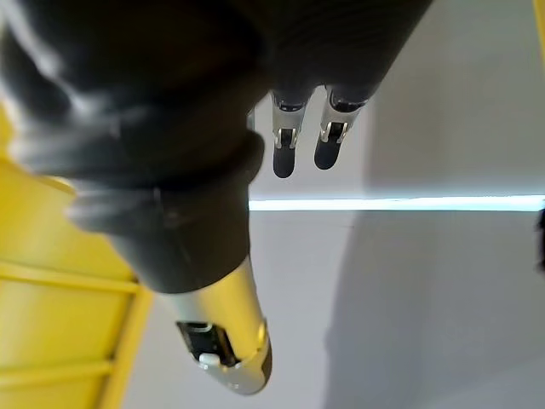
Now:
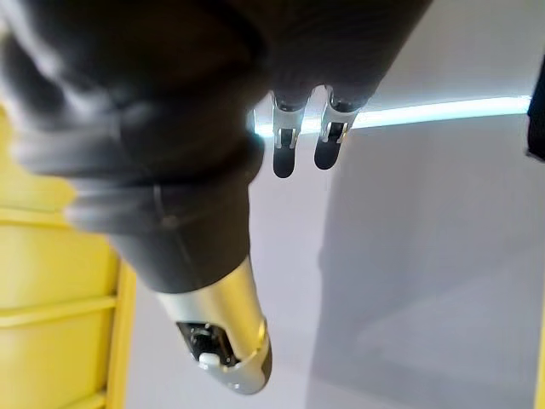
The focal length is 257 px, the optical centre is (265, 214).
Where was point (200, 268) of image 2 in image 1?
on the gripper
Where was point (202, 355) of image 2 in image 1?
on the gripper
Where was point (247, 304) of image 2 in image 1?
on the gripper
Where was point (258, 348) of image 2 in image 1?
on the gripper
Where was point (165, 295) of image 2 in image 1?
on the gripper
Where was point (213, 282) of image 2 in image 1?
on the gripper
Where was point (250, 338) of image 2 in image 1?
on the gripper
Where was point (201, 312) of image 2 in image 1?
on the gripper
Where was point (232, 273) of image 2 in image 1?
on the gripper
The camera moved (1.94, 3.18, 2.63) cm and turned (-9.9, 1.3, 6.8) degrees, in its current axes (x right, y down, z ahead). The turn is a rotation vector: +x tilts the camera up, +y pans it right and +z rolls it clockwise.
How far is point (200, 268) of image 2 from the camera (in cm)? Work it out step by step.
Match in image 1: it moves with the camera, so can't triangulate
Estimated depth ≈ 5.8 cm
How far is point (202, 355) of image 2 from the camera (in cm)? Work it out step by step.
Match in image 1: it moves with the camera, so can't triangulate
Estimated depth ≈ 7.8 cm
